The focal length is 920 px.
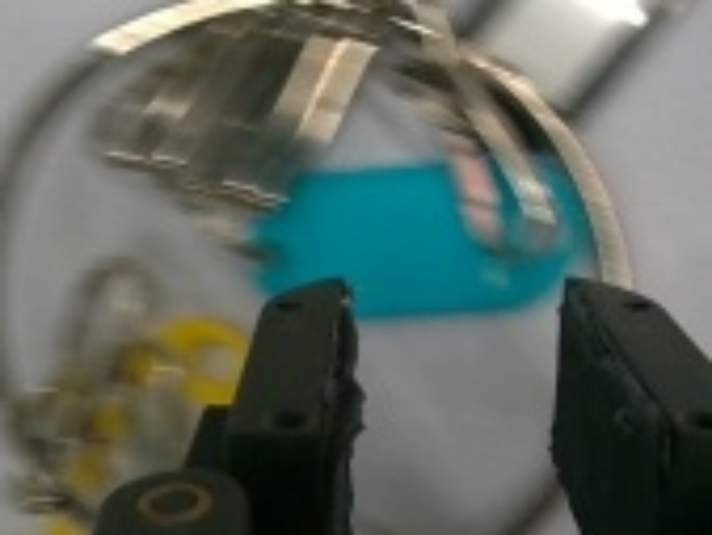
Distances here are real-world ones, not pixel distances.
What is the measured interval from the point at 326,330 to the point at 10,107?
0.08 m

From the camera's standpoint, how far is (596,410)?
0.09 m

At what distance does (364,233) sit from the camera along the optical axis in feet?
0.44

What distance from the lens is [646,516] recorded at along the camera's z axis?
7.3 cm

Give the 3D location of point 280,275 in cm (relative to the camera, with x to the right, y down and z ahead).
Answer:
(-1.1, 0.1, 13.5)

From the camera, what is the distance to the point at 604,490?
0.275ft

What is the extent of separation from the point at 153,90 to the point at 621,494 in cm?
9.1

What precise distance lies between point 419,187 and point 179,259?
3.9cm

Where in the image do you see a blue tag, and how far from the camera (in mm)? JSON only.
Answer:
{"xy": [414, 250], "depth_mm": 132}

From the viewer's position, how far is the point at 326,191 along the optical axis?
133 millimetres

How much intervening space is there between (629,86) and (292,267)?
0.179 feet

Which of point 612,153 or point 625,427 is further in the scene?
point 612,153

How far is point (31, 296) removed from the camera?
14.6 cm

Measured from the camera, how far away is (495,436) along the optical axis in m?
0.14

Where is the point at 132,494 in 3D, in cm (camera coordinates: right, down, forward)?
(-1.7, 1.7, 6.9)

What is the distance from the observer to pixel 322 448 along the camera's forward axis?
0.238 feet

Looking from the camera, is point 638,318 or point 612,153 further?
point 612,153

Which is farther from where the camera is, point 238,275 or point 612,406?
point 238,275
